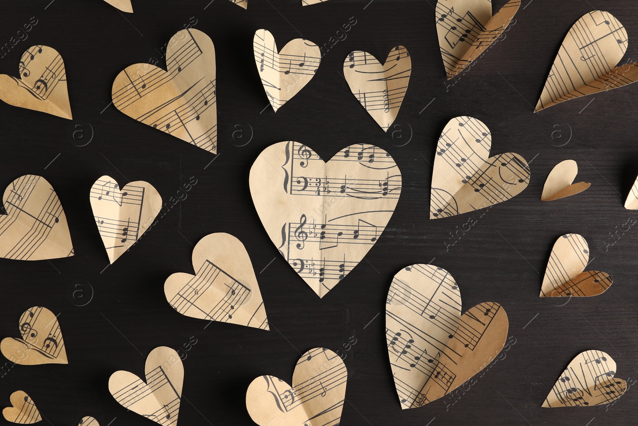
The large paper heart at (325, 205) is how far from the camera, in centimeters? around 18.7 cm
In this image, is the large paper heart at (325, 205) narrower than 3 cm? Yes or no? no
